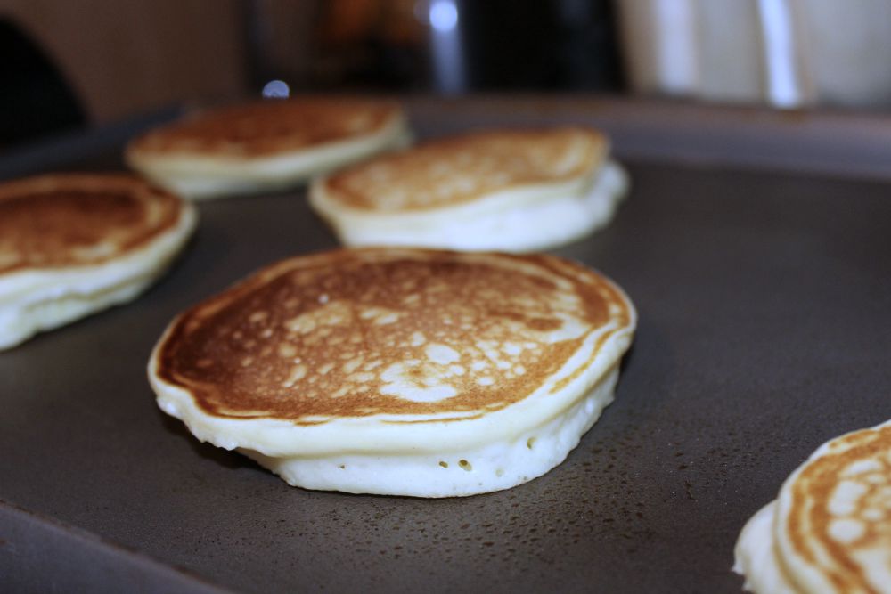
Can you estimate how long the large pancake seen at (398,366) is?
(A) 3.9 cm
(B) 10.7 cm
(C) 5.5 cm
(D) 7.6 cm
=> B
